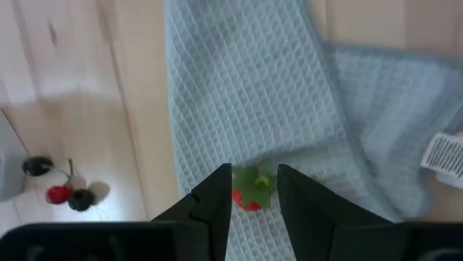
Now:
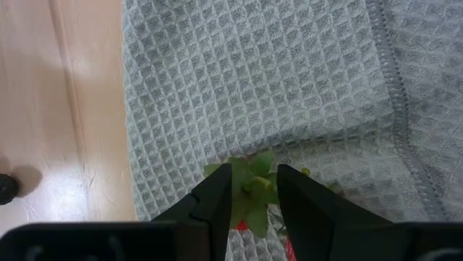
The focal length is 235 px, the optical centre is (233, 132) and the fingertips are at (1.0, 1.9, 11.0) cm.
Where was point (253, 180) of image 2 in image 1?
[262, 179]
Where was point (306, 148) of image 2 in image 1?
[294, 155]
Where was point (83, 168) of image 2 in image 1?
[141, 182]
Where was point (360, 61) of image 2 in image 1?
[321, 98]
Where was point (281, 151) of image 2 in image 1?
[278, 159]
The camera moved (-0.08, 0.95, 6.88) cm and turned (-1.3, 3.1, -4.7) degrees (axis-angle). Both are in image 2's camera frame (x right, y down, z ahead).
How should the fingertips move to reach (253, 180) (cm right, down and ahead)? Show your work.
In image 1: (262, 179)
Lens distortion: small
Without the rotation = (262, 179) rotated by (1.3, -3.1, 4.7) degrees = (245, 175)
Parallax in x = 245 − 253 = -8 px, too small to triangulate
Depth ≈ 11.9 cm
Right of the camera = (x − centre x) × depth / focal length = (253 − 233) × 11.9 / 235 = 1.0 cm
Down from the camera = (y − centre y) × depth / focal length = (180 − 132) × 11.9 / 235 = 2.4 cm
From the fingertips = (right, down, depth) − fingertips = (1.0, 2.4, 11.9) − (1.0, 1.9, 11.0) = (0.0, 0.5, 0.9) cm
Is that point where the fingertips would close? maybe
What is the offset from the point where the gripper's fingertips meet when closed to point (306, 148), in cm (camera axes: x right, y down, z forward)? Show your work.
In image 1: (294, 155)
Lens distortion: small
Without the rotation = (294, 155) rotated by (1.3, -3.1, 4.7) degrees = (279, 154)
Parallax in x = 279 − 306 = -27 px
Pixels from centre = 279 − 233 = 46 px
Depth = (focal length × move right − pixels from centre × move ahead) / parallax = (235 × (-0.08) − 46 × 6.88) / (-27) = (-18.8 − 316.48) / (-27) = -335.28 / (-27) = 12.4 cm
Right of the camera = (x − centre x) × depth / focal length = (306 − 233) × 12.4 / 235 = 3.9 cm
Down from the camera = (y − centre y) × depth / focal length = (148 − 132) × 12.4 / 235 = 0.8 cm
From the fingertips = (right, down, depth) − fingertips = (3.9, 0.8, 12.4) − (1.0, 1.9, 11.0) = (2.9, -1.1, 1.4) cm
Is that point where the fingertips would close? no
